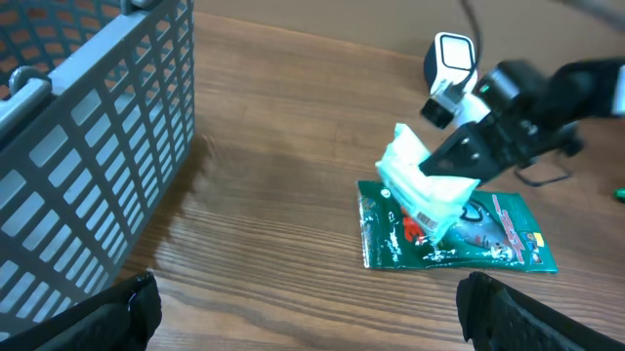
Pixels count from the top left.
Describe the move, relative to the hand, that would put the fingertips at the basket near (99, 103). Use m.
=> 0.153 left, 0.020 up and 0.153 forward
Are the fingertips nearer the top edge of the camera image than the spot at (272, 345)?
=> yes
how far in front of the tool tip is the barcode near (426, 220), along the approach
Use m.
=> 0.231
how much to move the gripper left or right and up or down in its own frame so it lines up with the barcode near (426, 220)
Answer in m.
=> 0.129 right and 0.132 down
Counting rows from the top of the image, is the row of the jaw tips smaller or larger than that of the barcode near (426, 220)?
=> larger
